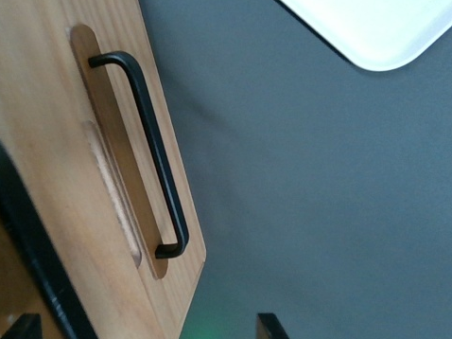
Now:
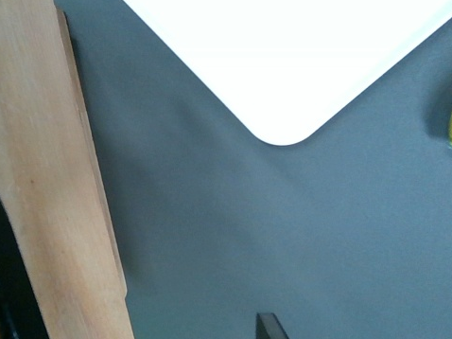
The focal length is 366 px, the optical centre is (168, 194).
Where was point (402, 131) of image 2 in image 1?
out of view
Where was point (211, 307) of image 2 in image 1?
[299, 255]
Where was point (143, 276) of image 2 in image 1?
[224, 233]
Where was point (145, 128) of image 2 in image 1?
[224, 74]
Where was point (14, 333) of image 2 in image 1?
on the gripper
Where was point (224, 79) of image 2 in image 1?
[318, 6]
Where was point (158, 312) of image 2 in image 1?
[240, 268]
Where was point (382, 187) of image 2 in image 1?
out of view
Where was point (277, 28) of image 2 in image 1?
out of view
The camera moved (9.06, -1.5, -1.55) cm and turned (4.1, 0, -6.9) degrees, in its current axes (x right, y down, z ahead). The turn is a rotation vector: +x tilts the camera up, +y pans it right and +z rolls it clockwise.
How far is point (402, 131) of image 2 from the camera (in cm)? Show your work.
Match in image 1: out of view, so can't triangulate
Depth by eye ≈ 29.4 cm
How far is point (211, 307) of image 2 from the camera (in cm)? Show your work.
Match in image 1: (299, 255)
Lens distortion: small
Corrected for the turn = (299, 255) rotated by (-4.1, 0, 6.9) degrees = (291, 298)
Parallax in x = 291 − 211 = 80 px
Pixels from centre = 291 − 168 = 123 px
Depth = (focal length × move right − pixels from centre × move ahead) ÷ parallax = (366 × 9.06 − 123 × (-1.55)) ÷ 80 = (3315.96 − (-190.65)) ÷ 80 = 3506.61 ÷ 80 = 43.8 cm
